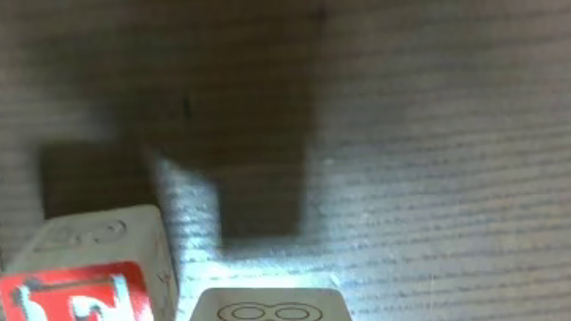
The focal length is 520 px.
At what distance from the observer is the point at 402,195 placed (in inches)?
5.30

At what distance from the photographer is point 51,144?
0.122m

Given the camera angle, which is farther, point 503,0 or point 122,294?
point 503,0

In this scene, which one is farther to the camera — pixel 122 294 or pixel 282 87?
pixel 282 87

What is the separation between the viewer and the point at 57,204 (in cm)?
12.6

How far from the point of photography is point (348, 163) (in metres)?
0.131

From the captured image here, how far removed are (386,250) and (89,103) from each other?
8.5cm

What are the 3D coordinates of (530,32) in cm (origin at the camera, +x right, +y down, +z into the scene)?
(5.8, -3.0, 12.6)

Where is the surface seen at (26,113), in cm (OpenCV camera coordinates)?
(-6.2, -1.1, 11.9)

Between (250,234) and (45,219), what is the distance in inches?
2.07

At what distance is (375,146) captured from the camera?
5.12 inches

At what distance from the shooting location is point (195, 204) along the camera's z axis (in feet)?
0.426

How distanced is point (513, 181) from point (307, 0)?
7.1 centimetres

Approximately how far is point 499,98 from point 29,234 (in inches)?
4.85

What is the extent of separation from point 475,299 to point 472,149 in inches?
1.75

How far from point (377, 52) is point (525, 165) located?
5.0 cm

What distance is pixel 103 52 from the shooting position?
0.384ft

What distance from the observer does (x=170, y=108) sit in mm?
122

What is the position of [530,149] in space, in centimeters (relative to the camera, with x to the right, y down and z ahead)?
(6.2, -0.3, 13.4)

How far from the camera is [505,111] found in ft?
0.429
